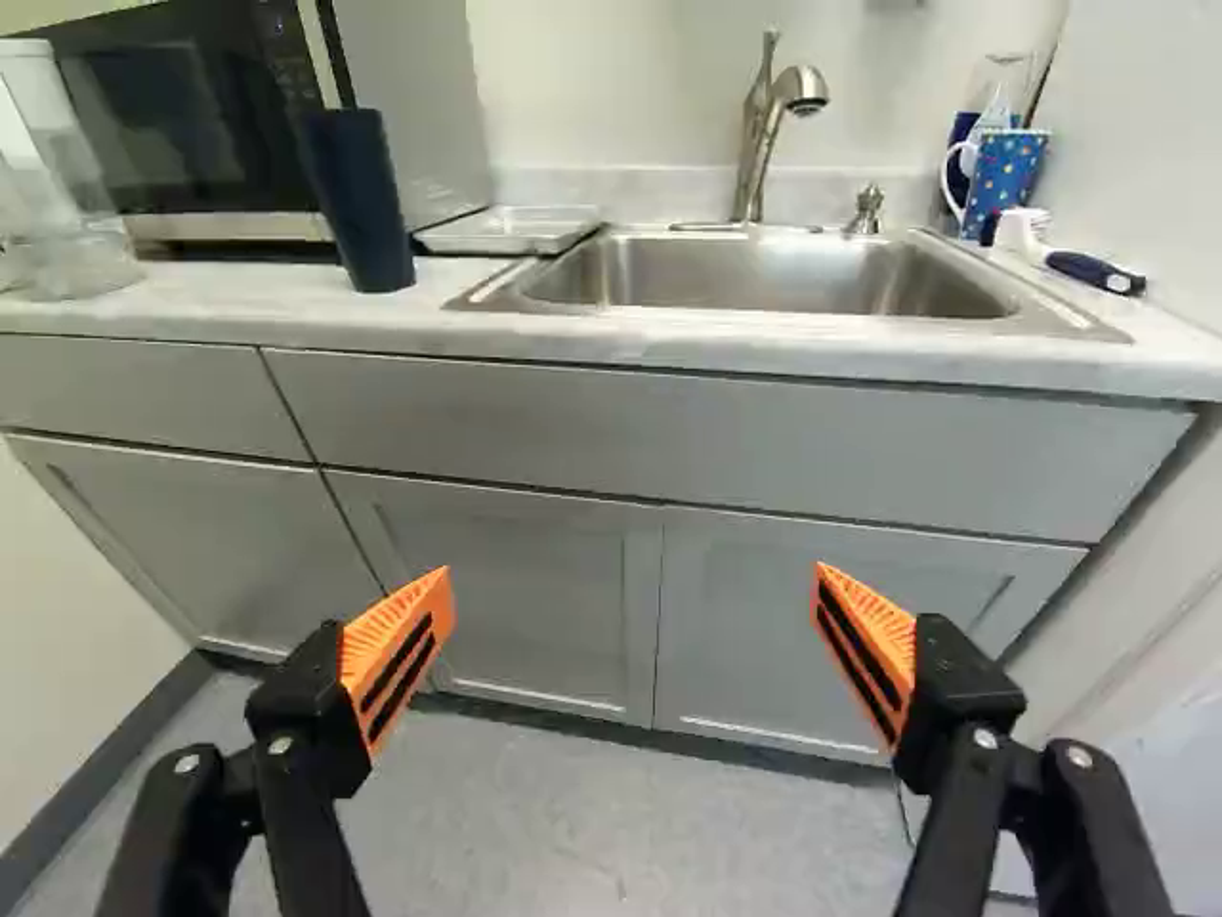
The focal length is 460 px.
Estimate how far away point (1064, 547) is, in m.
0.470
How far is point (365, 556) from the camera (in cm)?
69.3
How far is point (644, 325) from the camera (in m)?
0.417
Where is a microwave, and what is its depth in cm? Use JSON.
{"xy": [193, 94], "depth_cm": 52.1}
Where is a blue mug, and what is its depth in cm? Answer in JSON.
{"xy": [1007, 157], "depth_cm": 62.4}
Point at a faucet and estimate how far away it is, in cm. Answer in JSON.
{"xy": [799, 90], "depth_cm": 53.3}
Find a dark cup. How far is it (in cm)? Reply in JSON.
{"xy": [350, 170], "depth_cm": 44.1}
